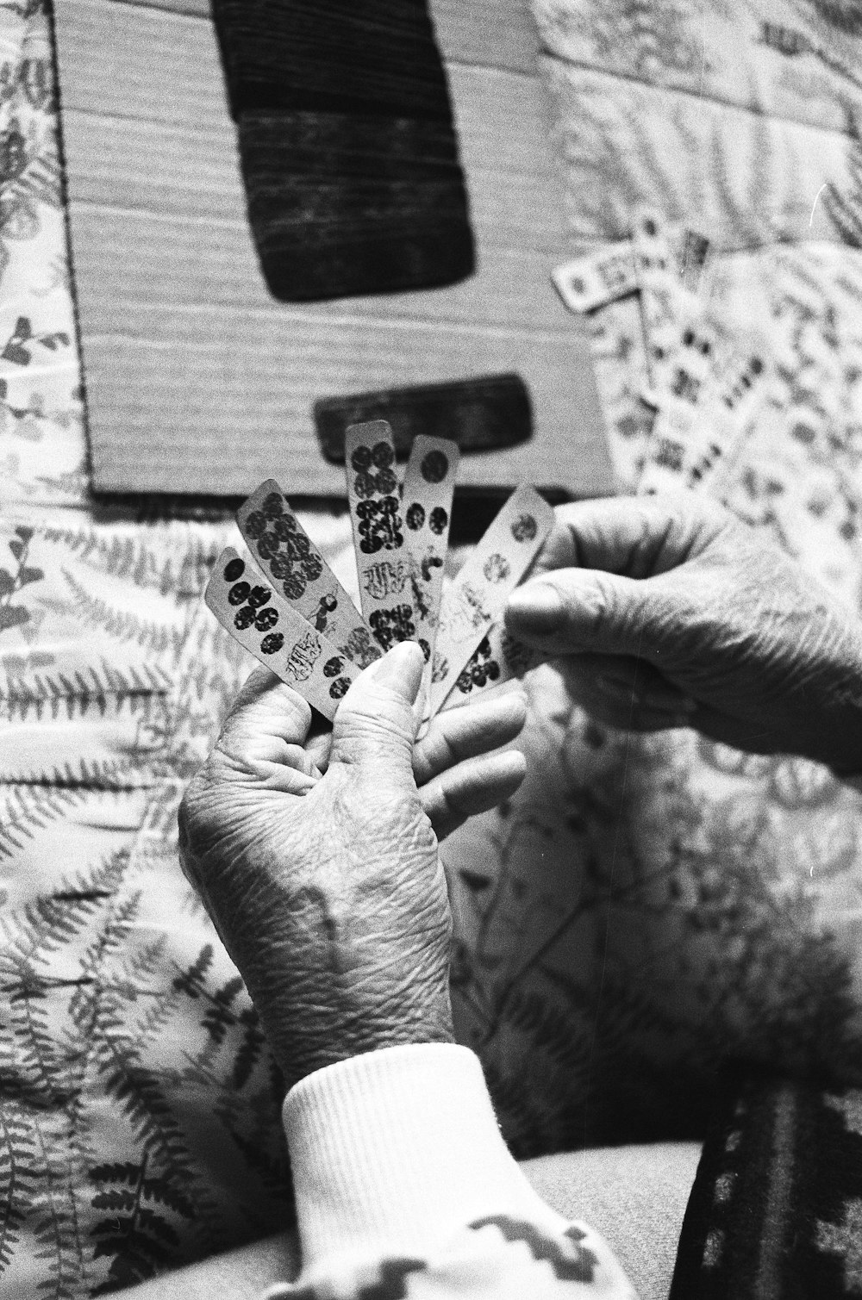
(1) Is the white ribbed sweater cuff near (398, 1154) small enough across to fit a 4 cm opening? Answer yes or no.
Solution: no
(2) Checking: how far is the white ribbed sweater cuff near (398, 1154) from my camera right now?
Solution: 52.5 cm
